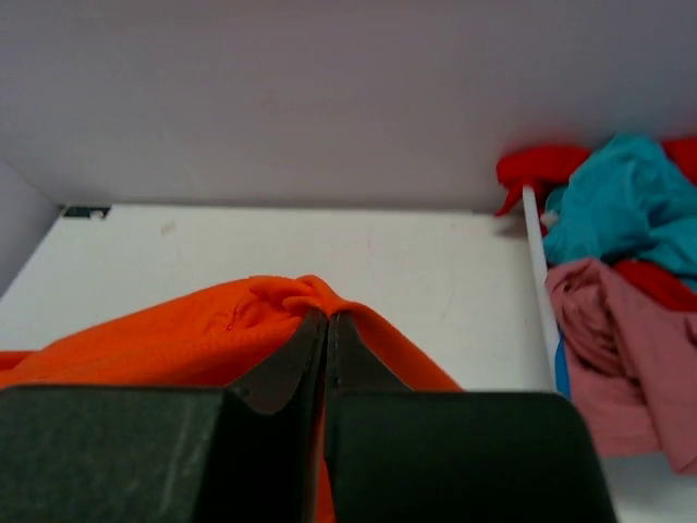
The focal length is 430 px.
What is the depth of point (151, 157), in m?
0.721
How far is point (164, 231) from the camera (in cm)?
77.8
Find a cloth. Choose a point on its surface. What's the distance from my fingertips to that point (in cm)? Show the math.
Where the fingertips would meet: pixel (330, 315), depth ≈ 14.9 cm
Cloth: pixel (630, 348), depth ≈ 37.5 cm
Forward = object depth − fingertip depth = 37.5 − 14.9 = 22.6 cm
Right of the fingertips ≈ 25.6 cm
Down from the fingertips ≈ 5.5 cm
Total distance = √(forward² + right² + down²) = √(22.6² + 25.6² + 5.5²) = 34.6 cm
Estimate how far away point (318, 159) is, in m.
0.657
